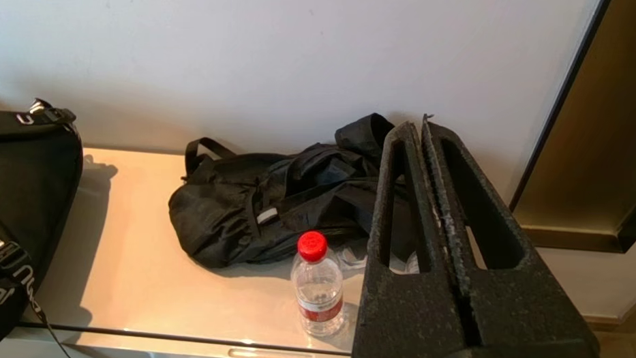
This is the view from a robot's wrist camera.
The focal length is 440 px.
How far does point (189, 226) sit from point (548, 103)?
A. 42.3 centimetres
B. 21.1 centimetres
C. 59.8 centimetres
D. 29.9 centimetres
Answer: C.
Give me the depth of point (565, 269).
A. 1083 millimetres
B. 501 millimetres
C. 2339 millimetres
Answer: A.
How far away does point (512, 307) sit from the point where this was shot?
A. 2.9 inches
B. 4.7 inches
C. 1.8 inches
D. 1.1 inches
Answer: A.
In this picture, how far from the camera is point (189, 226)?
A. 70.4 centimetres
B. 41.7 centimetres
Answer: A.
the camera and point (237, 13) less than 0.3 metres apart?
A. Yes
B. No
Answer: B.
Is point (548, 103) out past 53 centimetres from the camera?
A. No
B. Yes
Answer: B.
